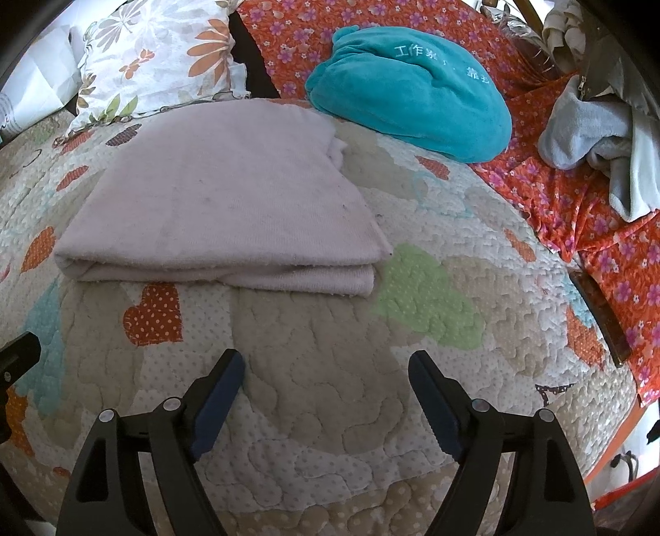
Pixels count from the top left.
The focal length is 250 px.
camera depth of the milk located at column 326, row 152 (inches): milk not found
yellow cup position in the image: no yellow cup in this image
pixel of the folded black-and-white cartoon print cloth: not in the image
